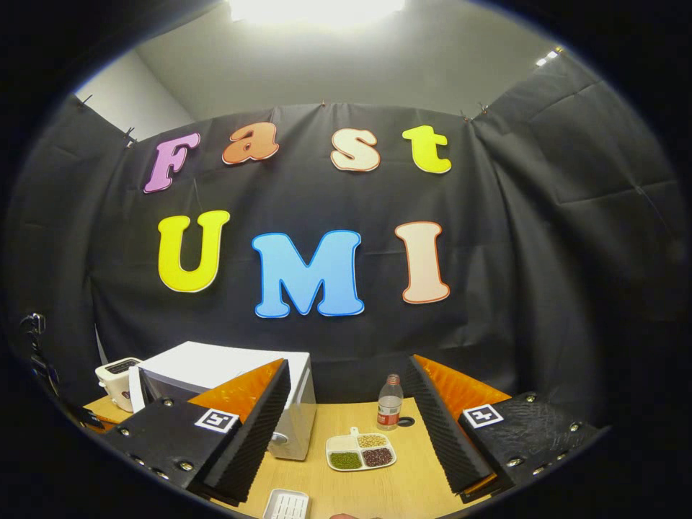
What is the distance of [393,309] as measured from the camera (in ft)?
2.332

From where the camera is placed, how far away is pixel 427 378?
111 mm

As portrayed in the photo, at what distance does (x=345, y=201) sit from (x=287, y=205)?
0.190 m

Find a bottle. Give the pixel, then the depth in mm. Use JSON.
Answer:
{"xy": [390, 404], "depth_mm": 453}

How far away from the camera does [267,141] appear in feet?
2.316

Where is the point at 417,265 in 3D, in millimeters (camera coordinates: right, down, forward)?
(233, 22, 732)

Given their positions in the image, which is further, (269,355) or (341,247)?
(341,247)

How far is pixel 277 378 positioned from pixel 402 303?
2.113ft

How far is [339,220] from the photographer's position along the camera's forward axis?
73.3 centimetres

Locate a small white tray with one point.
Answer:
(286, 504)

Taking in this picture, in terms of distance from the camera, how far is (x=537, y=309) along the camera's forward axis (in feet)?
1.734

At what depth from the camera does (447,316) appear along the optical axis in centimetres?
70.2

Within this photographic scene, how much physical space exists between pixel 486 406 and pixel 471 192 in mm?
884

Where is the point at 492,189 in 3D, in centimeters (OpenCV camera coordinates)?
(56.7, -30.9, 71.9)

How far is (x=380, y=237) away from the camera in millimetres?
739

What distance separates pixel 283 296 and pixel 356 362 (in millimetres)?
338

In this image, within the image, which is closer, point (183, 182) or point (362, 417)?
point (362, 417)

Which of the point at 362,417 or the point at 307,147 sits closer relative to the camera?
the point at 362,417

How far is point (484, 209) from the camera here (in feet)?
2.392
